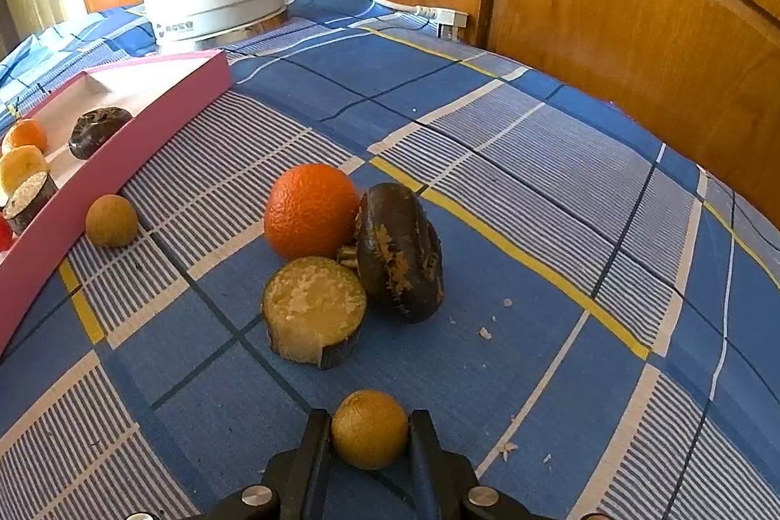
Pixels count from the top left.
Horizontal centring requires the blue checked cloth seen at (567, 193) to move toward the left.
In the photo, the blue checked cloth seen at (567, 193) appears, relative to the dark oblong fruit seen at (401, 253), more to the right.
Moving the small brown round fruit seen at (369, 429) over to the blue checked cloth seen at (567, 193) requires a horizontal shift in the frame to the right.
